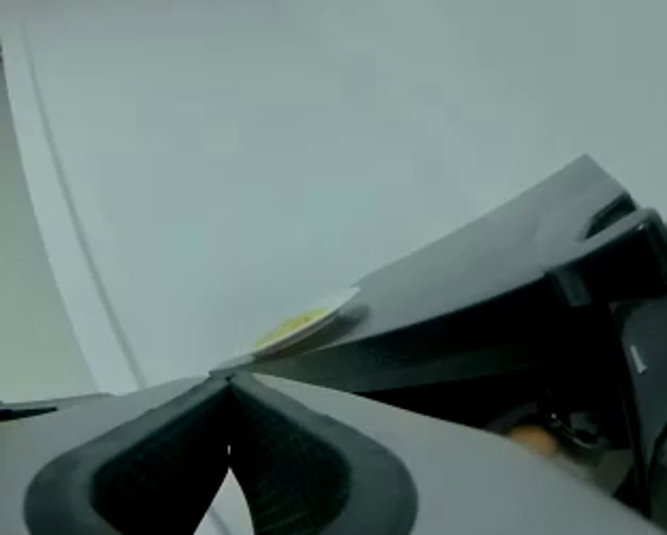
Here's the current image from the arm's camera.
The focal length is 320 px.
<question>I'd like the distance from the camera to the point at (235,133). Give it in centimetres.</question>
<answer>Around 84.2 centimetres.</answer>
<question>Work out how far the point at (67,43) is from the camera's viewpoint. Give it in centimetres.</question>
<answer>Around 70.8 centimetres.</answer>
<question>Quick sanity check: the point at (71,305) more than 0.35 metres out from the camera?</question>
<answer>Yes.</answer>
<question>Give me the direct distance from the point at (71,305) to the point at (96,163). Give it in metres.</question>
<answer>Around 0.407 metres.</answer>
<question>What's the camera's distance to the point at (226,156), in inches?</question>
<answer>Around 32.4 inches.</answer>
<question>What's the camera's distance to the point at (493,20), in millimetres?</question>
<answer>Around 588 millimetres.</answer>
